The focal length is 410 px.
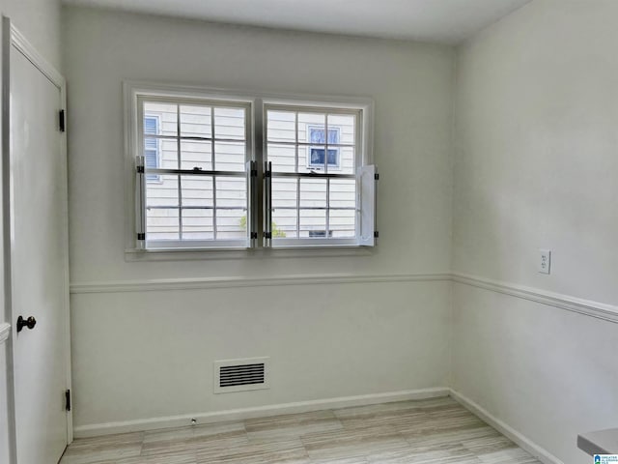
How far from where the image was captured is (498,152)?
2.62 metres

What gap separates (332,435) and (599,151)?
2.15m

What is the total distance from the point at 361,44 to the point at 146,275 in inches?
83.7

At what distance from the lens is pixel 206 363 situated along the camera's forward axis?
270 cm

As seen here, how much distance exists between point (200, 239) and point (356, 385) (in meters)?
1.52

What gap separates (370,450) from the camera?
2406 mm

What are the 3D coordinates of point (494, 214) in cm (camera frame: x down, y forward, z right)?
(-11, 265, 120)

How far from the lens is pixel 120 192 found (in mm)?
2539

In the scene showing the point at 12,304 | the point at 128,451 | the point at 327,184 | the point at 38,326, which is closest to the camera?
the point at 12,304

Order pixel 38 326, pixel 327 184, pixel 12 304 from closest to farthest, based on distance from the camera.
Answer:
1. pixel 12 304
2. pixel 38 326
3. pixel 327 184

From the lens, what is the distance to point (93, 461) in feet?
7.48

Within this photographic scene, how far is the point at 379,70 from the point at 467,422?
2.48 m

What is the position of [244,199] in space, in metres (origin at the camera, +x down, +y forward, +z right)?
(-0.22, 2.75, -0.43)

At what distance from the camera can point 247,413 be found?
276 cm

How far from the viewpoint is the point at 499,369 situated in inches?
104

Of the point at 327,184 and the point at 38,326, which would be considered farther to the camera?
the point at 327,184

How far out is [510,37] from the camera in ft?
8.27

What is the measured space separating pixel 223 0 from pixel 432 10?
48.9 inches

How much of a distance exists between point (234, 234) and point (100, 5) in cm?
156

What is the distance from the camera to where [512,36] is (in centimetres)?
250

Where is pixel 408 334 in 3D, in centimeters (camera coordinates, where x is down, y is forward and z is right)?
(76, 304, 74)

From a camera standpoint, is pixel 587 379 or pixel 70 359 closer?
pixel 587 379

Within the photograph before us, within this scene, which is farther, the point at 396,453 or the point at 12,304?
the point at 396,453
